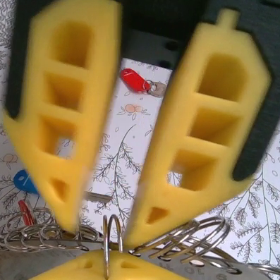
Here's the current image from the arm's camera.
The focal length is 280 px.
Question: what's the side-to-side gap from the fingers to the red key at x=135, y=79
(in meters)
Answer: It comes to 0.038 meters right.

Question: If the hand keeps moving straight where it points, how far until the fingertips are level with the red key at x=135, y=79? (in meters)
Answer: That'd be 0.271 meters.

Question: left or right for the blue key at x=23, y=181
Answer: It's left for the blue key at x=23, y=181.

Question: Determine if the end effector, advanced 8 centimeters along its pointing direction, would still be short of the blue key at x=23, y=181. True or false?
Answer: true

